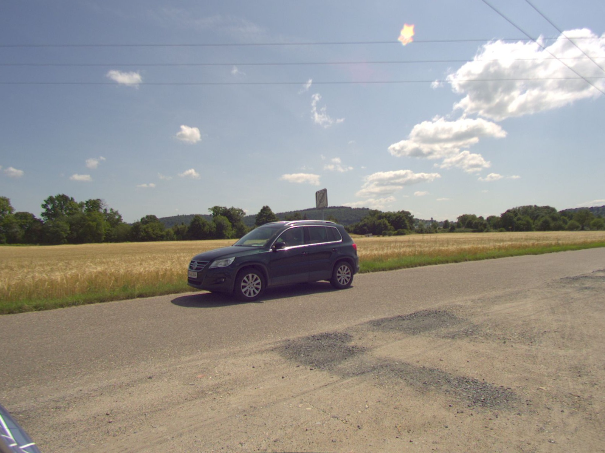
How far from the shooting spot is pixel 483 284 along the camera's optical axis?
1022cm

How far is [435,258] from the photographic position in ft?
55.2

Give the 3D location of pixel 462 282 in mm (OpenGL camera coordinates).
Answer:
(4341, -1479, -10302)

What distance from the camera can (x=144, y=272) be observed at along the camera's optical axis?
34.5 ft

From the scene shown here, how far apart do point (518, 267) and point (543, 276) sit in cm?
243

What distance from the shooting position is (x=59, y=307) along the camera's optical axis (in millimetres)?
7505

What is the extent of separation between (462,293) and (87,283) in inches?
362

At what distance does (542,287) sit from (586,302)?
6.97 ft

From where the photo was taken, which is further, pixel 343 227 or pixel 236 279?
pixel 343 227

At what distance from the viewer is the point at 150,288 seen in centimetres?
917

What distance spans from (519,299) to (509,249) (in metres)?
16.9

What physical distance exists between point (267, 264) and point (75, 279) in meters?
5.03

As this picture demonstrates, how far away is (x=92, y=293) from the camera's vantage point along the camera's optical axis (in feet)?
30.3

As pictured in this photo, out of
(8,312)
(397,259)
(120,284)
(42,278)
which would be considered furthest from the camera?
(397,259)

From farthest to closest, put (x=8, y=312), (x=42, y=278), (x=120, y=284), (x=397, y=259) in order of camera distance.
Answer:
(x=397, y=259) → (x=120, y=284) → (x=42, y=278) → (x=8, y=312)

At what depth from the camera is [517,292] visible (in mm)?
8844

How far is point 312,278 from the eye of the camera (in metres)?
8.54

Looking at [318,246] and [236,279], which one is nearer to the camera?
[236,279]

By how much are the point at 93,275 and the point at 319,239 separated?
5.81 m

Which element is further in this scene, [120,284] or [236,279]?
[120,284]

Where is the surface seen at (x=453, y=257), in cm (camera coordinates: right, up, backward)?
(745, -148, -1872)

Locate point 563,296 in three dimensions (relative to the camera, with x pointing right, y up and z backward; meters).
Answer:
(5.56, -1.45, -8.15)

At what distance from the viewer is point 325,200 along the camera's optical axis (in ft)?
44.3
